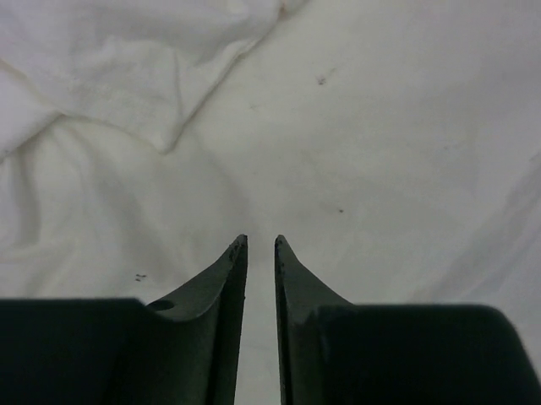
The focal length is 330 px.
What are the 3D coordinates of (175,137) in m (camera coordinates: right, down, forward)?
(-0.056, -0.038, 0.185)

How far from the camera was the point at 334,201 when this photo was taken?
19.3 centimetres

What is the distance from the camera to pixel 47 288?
20.4 centimetres

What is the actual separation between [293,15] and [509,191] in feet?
0.520

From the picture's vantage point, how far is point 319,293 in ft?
0.291

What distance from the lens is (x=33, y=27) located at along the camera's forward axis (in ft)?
0.541

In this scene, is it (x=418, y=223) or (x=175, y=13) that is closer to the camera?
(x=175, y=13)

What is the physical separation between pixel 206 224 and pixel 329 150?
83mm

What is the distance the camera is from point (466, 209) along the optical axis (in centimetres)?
19.4

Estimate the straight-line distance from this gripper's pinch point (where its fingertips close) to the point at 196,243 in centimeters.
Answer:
6.4

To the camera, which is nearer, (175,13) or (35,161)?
(175,13)

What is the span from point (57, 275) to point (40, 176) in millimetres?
61

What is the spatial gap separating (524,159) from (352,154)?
9.9 cm

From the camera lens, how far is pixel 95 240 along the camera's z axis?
0.197 meters

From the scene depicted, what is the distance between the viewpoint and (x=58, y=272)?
20.2cm

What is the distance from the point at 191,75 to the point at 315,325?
168mm

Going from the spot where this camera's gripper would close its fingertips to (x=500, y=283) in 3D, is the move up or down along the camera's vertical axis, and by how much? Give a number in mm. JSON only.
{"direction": "down", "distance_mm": 25}

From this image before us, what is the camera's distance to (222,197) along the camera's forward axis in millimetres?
192

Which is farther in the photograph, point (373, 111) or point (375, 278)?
point (375, 278)

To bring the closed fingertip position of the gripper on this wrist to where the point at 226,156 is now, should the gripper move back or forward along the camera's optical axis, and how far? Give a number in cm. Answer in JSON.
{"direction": "forward", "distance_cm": 3.9}

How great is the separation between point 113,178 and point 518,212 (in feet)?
0.785

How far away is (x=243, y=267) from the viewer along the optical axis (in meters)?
0.133

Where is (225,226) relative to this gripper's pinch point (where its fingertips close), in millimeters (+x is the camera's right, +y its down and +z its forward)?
(-22, -12, 48)

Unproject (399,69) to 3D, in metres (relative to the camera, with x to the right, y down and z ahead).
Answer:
(0.067, -0.074, 0.177)

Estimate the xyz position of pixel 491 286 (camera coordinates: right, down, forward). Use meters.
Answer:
(0.135, 0.051, 0.205)
